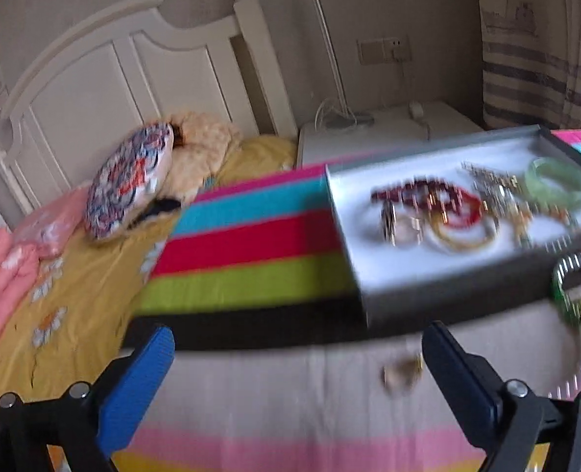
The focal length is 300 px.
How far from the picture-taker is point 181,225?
364 mm

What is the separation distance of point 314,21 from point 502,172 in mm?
812

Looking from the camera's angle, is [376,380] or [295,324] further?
[295,324]

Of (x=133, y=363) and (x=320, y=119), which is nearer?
(x=133, y=363)

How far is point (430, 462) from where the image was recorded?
108 millimetres

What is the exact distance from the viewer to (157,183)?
65.3cm

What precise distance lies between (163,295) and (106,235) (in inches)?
21.18

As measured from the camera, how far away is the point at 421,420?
0.129 m

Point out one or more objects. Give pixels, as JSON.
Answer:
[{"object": "ring", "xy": [402, 373]}]

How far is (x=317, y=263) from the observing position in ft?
0.808

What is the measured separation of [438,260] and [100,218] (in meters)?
0.760

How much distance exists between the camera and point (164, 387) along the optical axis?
0.188m

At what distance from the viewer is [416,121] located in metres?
0.776

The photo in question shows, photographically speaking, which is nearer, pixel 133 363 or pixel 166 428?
pixel 133 363

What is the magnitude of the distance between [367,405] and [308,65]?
974 mm

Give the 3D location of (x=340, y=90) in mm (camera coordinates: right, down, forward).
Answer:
(151, -450, 848)

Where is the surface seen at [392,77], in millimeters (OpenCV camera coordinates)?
(336, -533, 871)

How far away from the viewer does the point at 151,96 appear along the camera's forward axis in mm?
904
